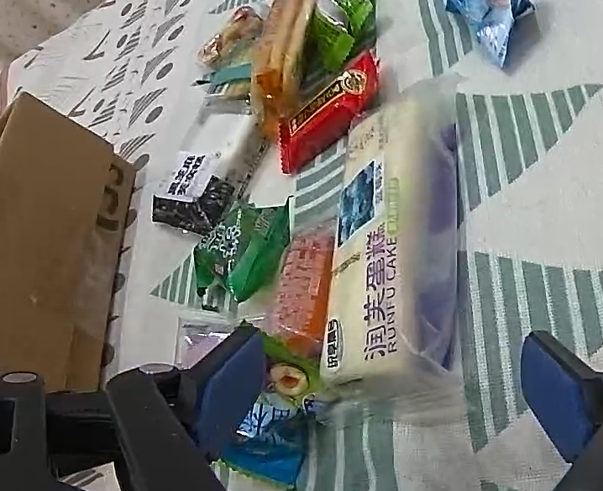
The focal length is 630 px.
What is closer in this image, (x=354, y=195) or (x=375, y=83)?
(x=354, y=195)

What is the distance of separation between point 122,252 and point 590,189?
0.286 metres

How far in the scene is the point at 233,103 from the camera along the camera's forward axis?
1.195 ft

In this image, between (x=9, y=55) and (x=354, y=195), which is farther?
(x=9, y=55)

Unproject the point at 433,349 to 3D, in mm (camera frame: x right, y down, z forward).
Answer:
(44, 35, 205)

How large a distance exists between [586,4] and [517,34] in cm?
3.5

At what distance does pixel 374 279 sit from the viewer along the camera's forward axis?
21.2 cm

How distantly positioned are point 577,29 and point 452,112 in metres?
0.066

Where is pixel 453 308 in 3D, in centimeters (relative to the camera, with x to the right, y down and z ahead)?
(5.3, 2.3, 21.5)

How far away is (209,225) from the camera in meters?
0.324

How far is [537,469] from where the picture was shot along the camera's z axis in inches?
6.76

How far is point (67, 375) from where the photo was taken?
0.318 meters

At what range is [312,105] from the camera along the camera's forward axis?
310mm

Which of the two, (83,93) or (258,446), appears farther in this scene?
(83,93)

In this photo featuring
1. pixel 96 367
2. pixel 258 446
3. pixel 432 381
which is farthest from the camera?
pixel 96 367

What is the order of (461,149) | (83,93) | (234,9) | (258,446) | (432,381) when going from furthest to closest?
1. (83,93)
2. (234,9)
3. (461,149)
4. (258,446)
5. (432,381)

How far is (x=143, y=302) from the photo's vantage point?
35.3cm

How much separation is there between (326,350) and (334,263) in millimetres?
36

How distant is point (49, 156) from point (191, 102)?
0.374 feet

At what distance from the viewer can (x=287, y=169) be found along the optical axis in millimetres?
316

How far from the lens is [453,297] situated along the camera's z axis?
0.216 meters

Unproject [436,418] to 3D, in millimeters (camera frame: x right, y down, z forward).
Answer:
(44, 59, 202)
